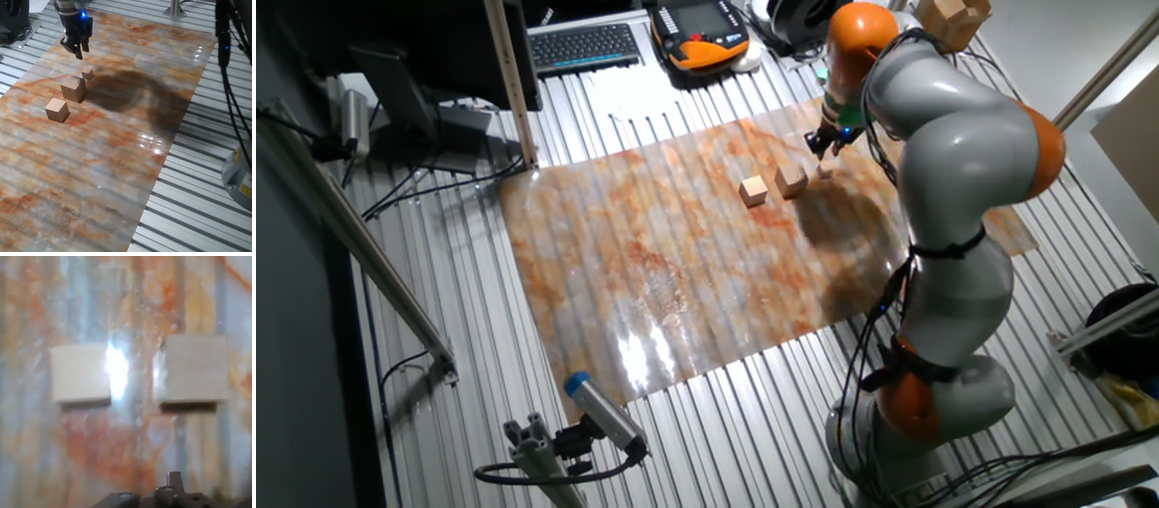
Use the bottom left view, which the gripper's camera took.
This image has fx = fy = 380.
Query: Check whether the medium cube near (80, 374) measures more than 10 cm from side to side. Write 1 for yes and 0 for no.
Result: 0
Query: the depth at the largest cube near (194, 370)?
Result: 33.6 cm.
